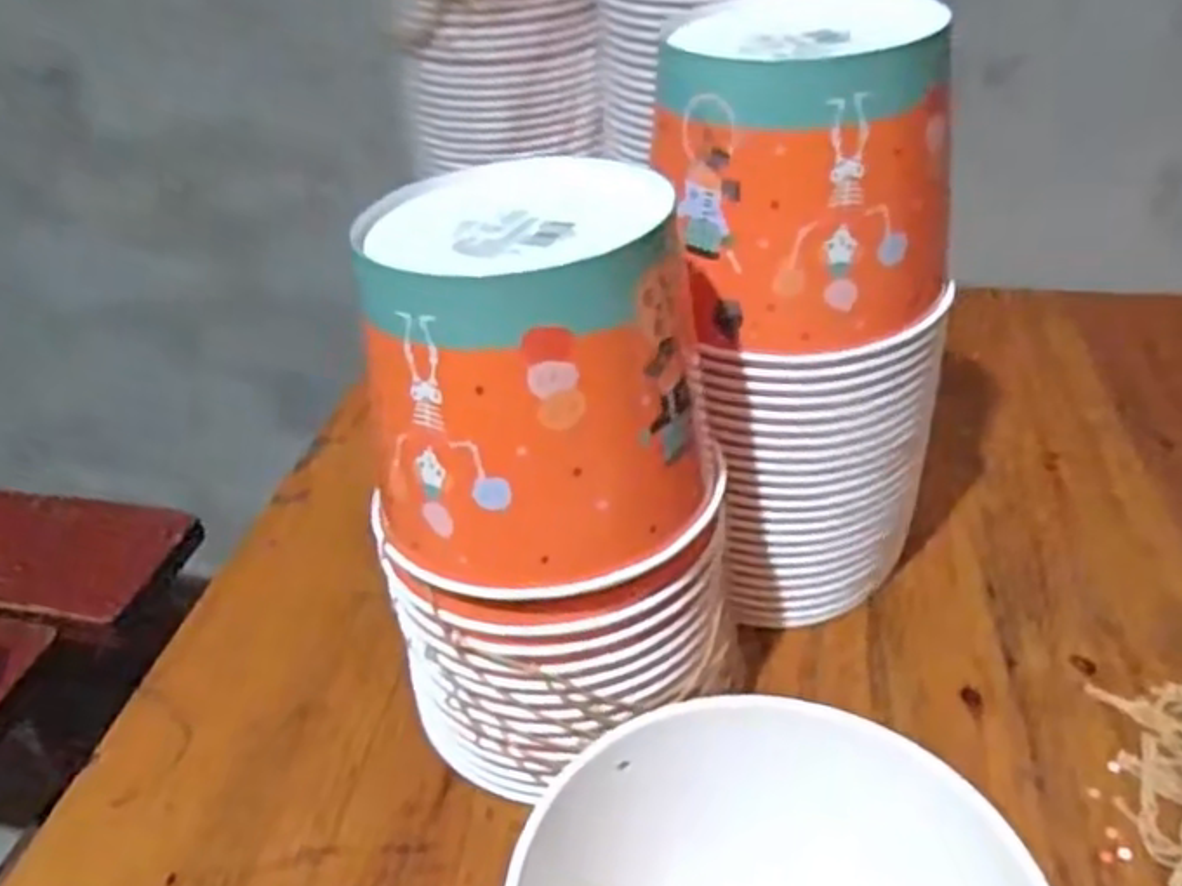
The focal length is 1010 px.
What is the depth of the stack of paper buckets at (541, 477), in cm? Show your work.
Opposite edges: (423, 180), (533, 803)
Actual span ≈ 28.4 cm
Apparent span = √((533 − 423)² + (803 − 180)²) = 633 px
Distance = focal length × actual span ÷ apparent span = 1010 × 28.4 ÷ 633 = 45.3 cm
